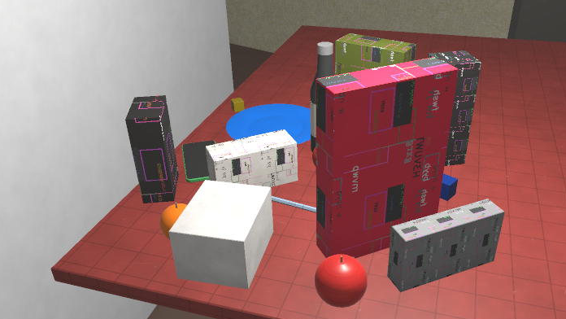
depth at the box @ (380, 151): 29 inches
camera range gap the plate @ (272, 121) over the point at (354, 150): 21 inches
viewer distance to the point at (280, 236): 34 inches
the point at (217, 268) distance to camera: 30 inches
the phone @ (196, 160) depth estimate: 43 inches
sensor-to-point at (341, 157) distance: 28 inches
